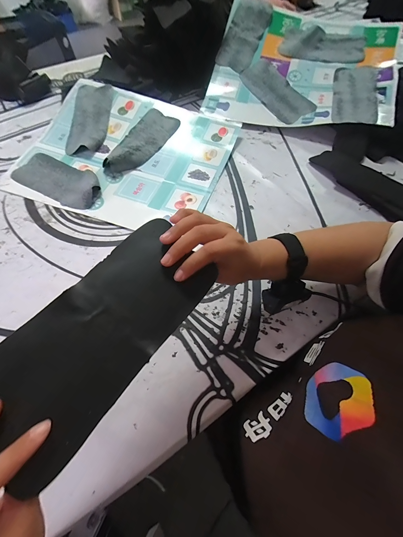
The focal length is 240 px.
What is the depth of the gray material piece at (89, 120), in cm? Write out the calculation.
Opposite edges: (85, 84), (71, 155)
Physical size ≈ 18.8 cm
Apparent size = √((85 - 71)² + (155 - 84)²) = 72 px
Depth = focal length · physical size / apparent size = 240 · 18.8 / 72 = 62.7 cm
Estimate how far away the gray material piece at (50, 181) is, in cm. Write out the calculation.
Opposite edges: (17, 168), (97, 197)
Physical size ≈ 19.1 cm
Apparent size = √((97 - 17)² + (197 - 168)²) = 85 px
Depth = focal length · physical size / apparent size = 240 · 19.1 / 85 = 53.9 cm
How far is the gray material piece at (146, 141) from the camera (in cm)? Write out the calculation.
Opposite edges: (166, 116), (113, 174)
Physical size ≈ 19.6 cm
Apparent size = √((166 - 113)² + (174 - 116)²) = 79 px
Depth = focal length · physical size / apparent size = 240 · 19.6 / 79 = 59.5 cm
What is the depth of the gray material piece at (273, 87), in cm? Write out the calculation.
Opposite edges: (250, 66), (302, 116)
Physical size ≈ 20.4 cm
Apparent size = √((302 - 250)² + (116 - 66)²) = 72 px
Depth = focal length · physical size / apparent size = 240 · 20.4 / 72 = 68.0 cm
